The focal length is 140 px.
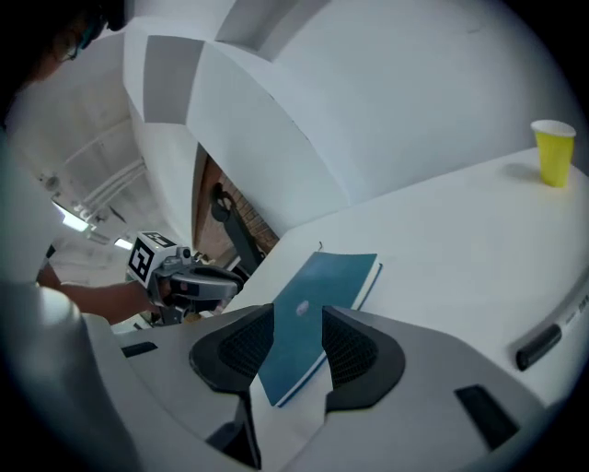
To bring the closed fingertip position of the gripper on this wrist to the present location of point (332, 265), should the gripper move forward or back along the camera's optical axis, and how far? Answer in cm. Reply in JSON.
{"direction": "forward", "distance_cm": 11.5}

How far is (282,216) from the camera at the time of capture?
1.813ft

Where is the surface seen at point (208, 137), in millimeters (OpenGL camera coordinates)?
(-360, 407, -448)

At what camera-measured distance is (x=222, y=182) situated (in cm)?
94.3

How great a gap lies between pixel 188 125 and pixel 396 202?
0.850 metres

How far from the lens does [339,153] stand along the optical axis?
0.980 ft

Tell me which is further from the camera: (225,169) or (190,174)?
(190,174)

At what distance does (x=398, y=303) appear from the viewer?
11.9 centimetres

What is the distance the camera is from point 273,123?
0.308 meters

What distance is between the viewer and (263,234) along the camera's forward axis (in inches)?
45.43

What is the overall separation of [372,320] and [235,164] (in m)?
0.603

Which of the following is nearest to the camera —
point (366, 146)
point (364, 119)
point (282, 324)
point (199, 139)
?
point (282, 324)

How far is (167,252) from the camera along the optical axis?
0.179 meters

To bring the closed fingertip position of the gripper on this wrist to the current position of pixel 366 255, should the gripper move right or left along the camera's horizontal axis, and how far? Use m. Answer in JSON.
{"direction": "right", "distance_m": 0.108}

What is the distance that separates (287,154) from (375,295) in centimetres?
38.7

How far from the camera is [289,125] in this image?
0.297 metres

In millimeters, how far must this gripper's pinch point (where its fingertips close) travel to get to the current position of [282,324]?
115

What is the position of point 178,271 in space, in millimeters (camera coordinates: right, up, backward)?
(-186, -55, -179)

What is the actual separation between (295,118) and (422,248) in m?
0.373

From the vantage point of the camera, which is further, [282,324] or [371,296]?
[282,324]

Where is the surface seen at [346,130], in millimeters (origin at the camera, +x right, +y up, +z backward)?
(112, 234, -254)

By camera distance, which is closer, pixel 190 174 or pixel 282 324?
pixel 282 324

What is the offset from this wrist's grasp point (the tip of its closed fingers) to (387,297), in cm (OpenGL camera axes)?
(11.0, -1.5, -2.6)

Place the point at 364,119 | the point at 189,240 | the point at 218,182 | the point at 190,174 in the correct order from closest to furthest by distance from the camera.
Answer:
the point at 364,119
the point at 218,182
the point at 190,174
the point at 189,240

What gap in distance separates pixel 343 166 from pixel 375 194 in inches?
4.24

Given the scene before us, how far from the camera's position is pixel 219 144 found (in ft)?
1.471

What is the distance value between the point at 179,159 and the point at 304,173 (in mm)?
1068
